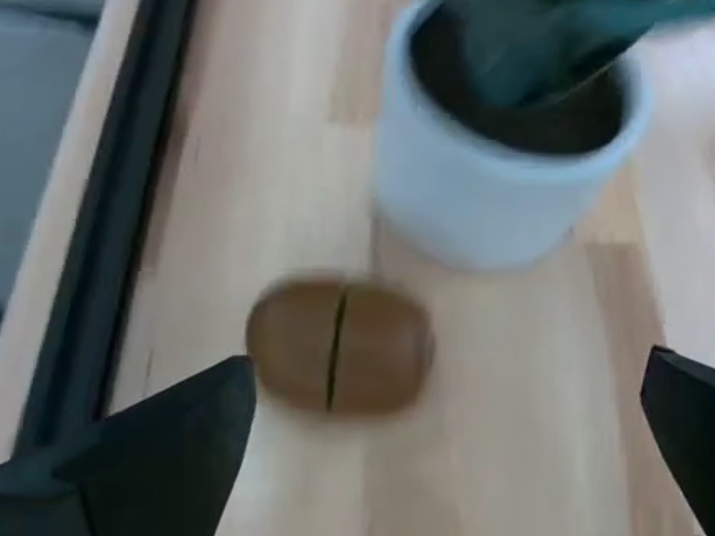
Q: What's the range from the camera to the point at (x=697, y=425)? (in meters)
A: 0.08
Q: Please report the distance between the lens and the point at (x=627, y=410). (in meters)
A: 0.21
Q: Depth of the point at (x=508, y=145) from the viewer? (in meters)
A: 0.18
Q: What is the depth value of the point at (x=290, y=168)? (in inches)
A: 10
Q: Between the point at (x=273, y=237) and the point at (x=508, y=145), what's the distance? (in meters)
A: 0.11
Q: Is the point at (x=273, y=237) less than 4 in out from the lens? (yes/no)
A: No.
